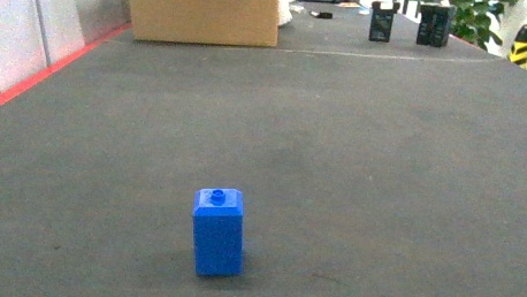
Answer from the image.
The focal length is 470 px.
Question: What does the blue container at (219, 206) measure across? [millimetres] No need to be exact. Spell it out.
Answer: forty-three millimetres

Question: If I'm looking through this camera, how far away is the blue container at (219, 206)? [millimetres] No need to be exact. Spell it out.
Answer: four hundred sixteen millimetres

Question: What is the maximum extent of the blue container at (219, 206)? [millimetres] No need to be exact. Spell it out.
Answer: eighty-two millimetres

